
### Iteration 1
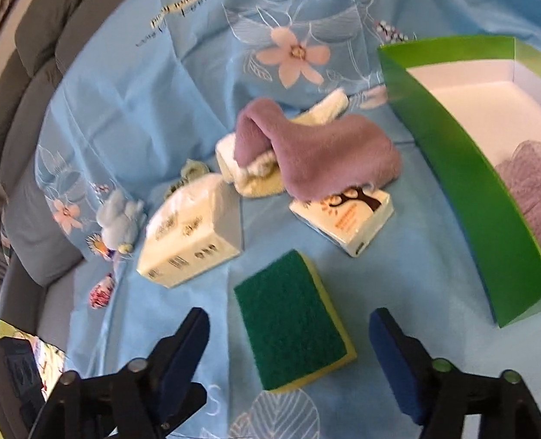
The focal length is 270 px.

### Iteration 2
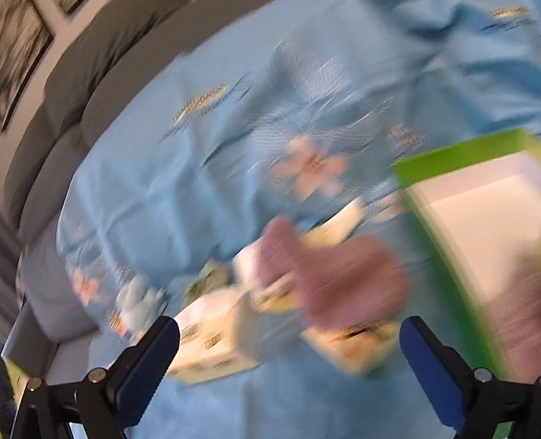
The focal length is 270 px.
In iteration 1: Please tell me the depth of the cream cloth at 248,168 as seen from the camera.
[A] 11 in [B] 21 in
A
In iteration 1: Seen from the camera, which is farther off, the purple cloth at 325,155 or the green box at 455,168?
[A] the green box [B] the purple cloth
B

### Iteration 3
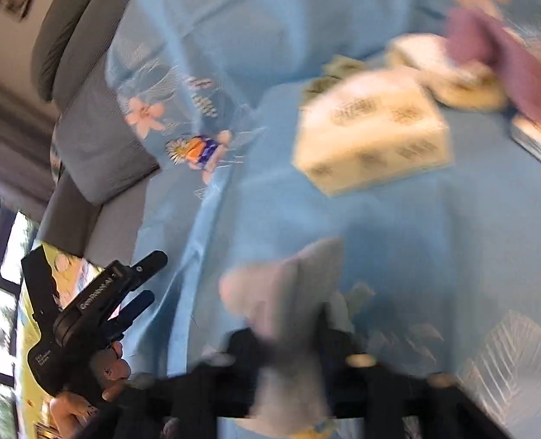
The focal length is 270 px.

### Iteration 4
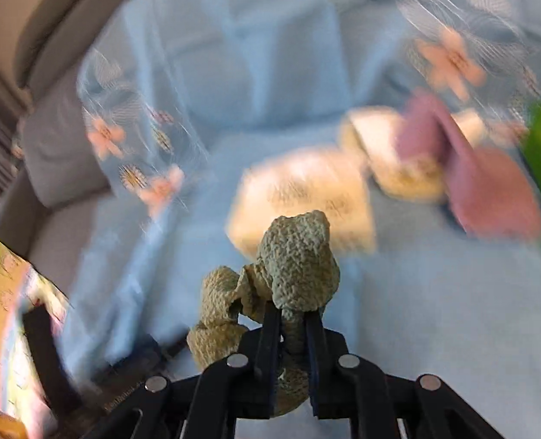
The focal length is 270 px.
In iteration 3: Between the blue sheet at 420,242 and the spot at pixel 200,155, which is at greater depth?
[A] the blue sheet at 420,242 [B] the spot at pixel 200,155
B
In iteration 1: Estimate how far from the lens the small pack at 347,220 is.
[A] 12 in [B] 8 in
B
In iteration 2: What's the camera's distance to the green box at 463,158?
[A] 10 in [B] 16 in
A
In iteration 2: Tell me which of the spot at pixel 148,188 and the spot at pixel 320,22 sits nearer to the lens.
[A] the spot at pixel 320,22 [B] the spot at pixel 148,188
A
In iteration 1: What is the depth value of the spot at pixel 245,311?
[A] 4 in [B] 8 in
B
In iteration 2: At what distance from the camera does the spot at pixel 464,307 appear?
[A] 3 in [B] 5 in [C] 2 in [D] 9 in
B
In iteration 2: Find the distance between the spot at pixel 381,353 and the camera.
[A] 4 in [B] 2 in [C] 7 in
C
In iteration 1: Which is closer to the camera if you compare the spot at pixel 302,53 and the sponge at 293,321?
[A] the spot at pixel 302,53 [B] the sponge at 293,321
B
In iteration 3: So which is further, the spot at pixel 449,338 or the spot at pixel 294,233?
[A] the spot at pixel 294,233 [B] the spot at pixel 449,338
A
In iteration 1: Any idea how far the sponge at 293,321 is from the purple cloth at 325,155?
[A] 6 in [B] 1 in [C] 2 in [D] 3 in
A
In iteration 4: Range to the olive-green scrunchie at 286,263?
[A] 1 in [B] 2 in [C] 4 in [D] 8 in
C
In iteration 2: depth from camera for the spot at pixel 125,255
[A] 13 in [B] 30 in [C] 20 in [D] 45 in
C
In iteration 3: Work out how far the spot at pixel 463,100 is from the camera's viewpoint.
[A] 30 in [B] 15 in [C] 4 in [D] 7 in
D
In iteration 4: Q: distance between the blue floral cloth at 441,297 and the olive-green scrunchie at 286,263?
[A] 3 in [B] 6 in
B
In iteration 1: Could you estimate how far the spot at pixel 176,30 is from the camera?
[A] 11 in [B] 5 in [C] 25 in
A
